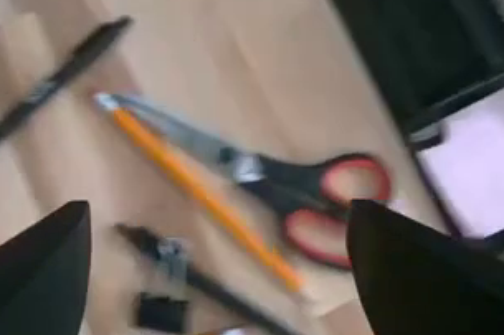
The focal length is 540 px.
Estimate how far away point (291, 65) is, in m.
0.35
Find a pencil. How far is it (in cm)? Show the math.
Position in the image: (146, 141)
Edge pixels: (98, 94), (301, 289)
Size in pixels = sqrt((301 - 98)^2 + (289 - 94)^2) = 281 px
True size ≈ 17.0 cm
Distance = focal length * true size / size in pixels = 540 * 17.0 / 281 = 32.7 cm
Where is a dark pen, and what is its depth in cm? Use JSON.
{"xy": [109, 30], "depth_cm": 33.9}
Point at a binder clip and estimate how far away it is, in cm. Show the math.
Position in the image: (161, 316)
Edge pixels: (159, 331), (167, 240)
Size in pixels = sqrt((167 - 159)^2 + (331 - 240)^2) = 91 px
True size ≈ 5.1 cm
Distance = focal length * true size / size in pixels = 540 * 5.1 / 91 = 30.3 cm
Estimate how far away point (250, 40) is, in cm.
34.8
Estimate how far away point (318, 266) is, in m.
0.33
